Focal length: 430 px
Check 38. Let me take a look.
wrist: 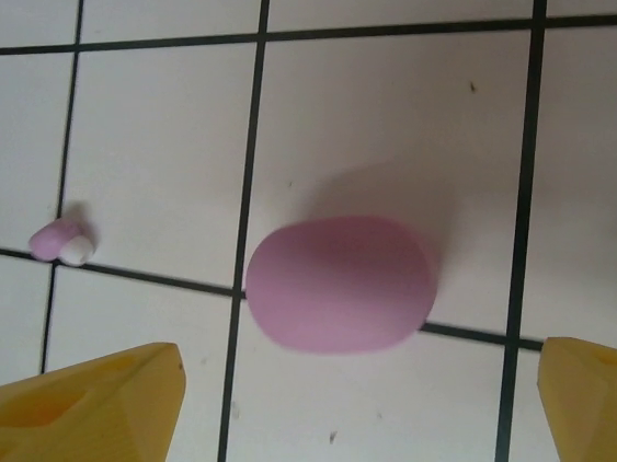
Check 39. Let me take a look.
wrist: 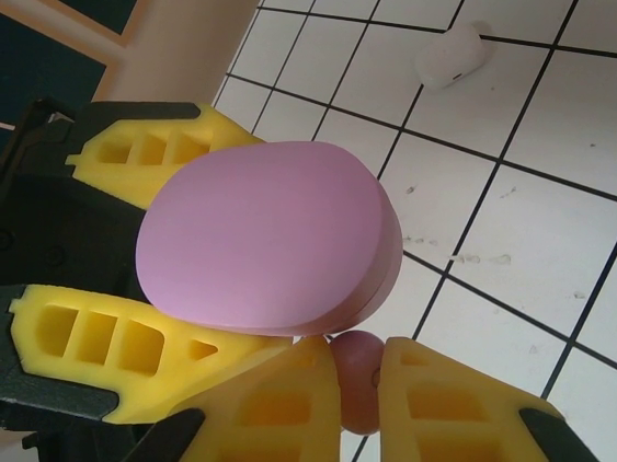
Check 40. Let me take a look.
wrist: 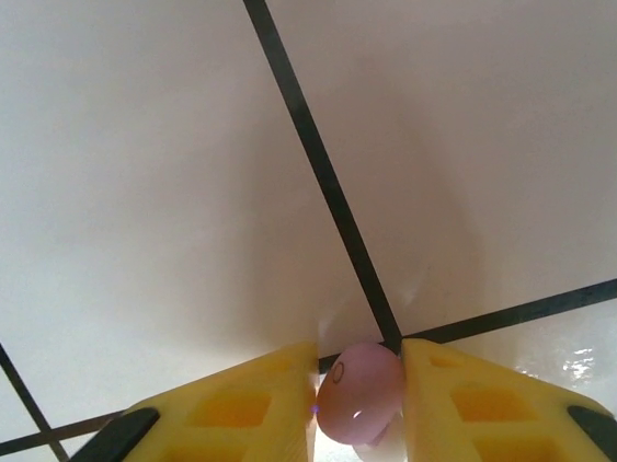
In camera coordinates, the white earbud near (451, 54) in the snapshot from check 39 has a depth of 370 millimetres.
